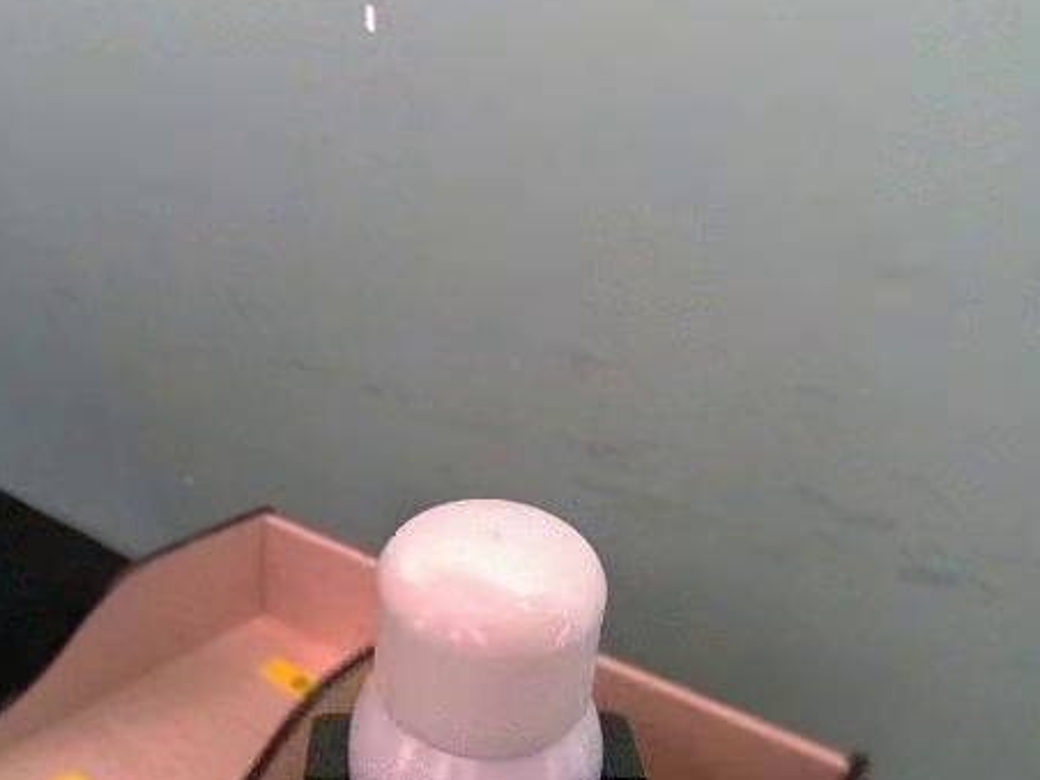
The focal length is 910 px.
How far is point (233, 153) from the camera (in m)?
0.505
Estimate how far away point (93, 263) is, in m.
0.607
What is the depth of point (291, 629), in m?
0.439
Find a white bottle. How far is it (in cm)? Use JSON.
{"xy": [475, 732], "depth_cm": 12.3}
